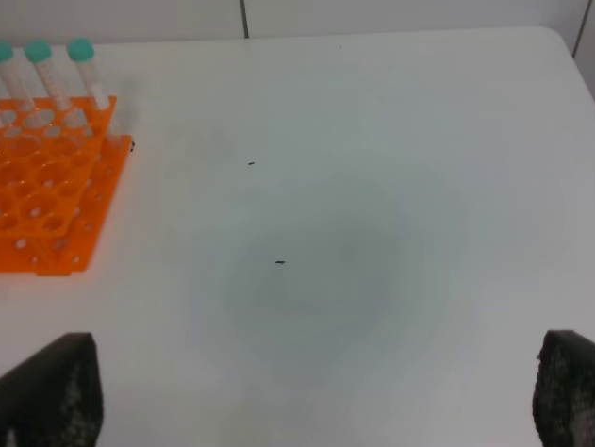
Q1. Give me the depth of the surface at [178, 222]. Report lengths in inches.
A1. 19.9

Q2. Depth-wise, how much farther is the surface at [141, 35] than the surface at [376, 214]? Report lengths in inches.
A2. 8.3

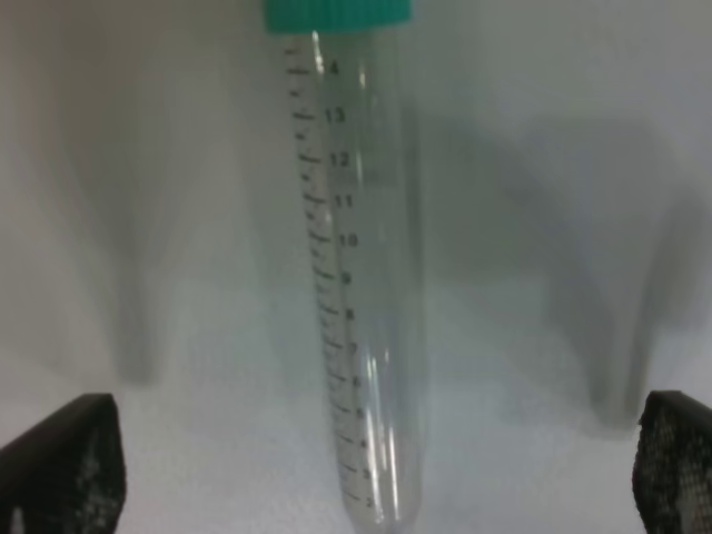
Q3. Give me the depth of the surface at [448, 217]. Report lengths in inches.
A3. 4.8

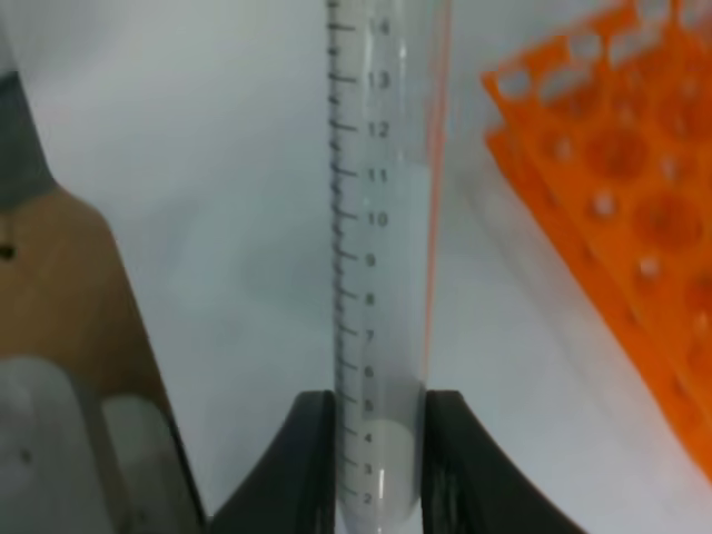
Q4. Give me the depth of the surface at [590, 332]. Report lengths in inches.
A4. 12.9

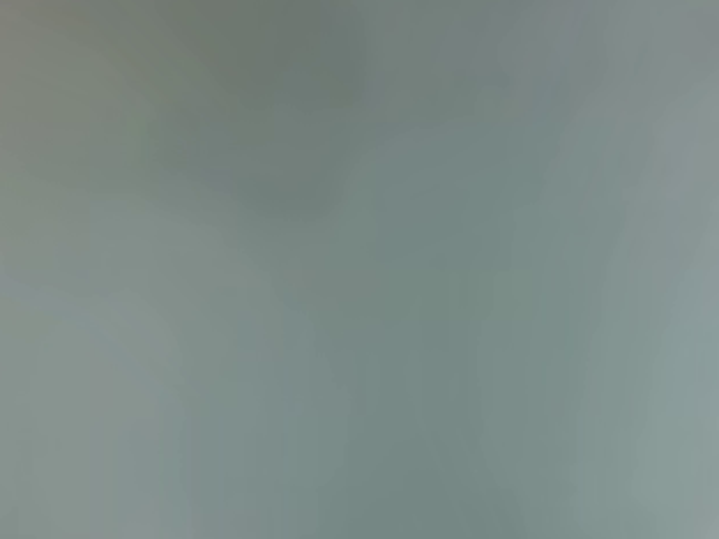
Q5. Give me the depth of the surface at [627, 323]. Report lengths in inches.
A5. 12.5

